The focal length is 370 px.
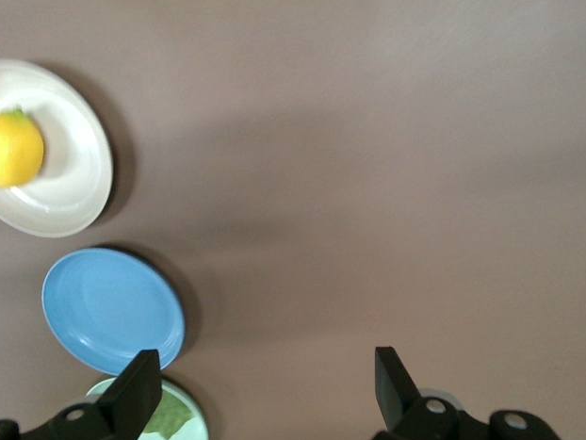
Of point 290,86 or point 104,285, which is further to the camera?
point 104,285

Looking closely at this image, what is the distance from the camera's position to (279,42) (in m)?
0.368

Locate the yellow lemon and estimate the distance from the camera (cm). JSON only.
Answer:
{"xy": [13, 148], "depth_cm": 38.7}

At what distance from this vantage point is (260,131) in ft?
1.314

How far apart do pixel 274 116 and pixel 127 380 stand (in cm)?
32.0

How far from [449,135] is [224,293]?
32.9cm

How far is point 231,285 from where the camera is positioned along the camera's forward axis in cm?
47.3

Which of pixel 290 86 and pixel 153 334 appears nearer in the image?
pixel 290 86

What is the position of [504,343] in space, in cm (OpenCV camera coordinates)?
(26.3, 15.3, 44.9)

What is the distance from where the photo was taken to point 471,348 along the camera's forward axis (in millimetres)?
457

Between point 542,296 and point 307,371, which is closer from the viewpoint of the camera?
point 542,296

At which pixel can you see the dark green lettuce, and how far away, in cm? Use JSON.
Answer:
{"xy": [168, 415], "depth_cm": 54.2}

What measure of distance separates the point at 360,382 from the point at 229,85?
0.415 metres

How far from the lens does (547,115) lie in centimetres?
35.8

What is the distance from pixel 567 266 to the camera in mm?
406

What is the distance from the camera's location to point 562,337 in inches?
17.18

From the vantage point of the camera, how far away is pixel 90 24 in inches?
15.18

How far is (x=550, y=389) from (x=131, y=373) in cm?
53.8

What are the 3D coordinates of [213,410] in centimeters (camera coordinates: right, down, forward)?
(-12.1, 29.0, 55.2)
